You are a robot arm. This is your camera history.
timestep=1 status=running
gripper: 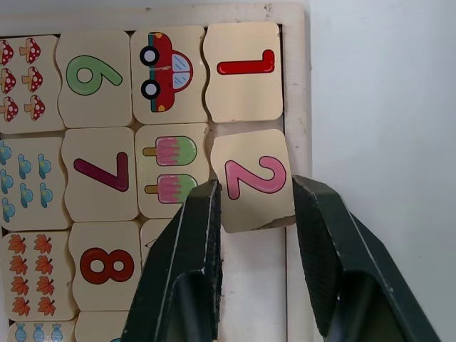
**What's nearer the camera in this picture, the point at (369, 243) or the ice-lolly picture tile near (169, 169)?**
the point at (369, 243)

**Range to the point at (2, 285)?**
11.1cm

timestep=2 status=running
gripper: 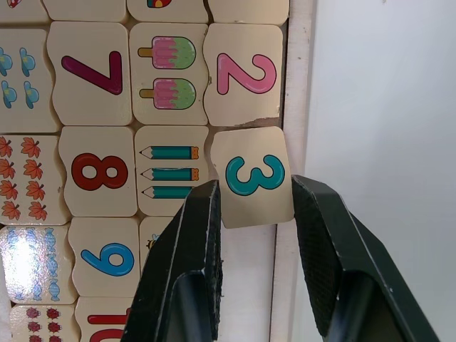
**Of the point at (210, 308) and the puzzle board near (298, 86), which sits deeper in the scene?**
the puzzle board near (298, 86)

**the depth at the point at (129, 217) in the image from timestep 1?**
10.5cm

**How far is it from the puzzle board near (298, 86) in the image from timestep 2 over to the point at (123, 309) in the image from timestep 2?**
11.6cm

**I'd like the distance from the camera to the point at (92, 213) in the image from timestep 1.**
10.5cm

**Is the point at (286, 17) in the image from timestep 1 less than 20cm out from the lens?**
yep

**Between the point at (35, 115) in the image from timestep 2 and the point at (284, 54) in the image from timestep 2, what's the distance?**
9.4cm

